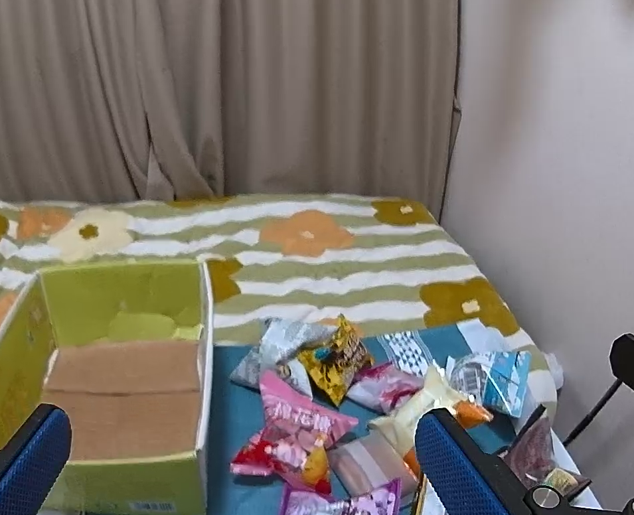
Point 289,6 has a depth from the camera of 1.22 metres.
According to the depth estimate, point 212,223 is 1.27 metres from the camera.
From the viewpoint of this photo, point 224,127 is 1.43 metres away.
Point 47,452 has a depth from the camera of 0.08 metres.
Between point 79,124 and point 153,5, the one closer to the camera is point 153,5.
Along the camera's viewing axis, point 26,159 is 1.29 metres out.
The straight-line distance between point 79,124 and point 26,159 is 0.28 metres.
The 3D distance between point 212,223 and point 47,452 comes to 1.22 metres.
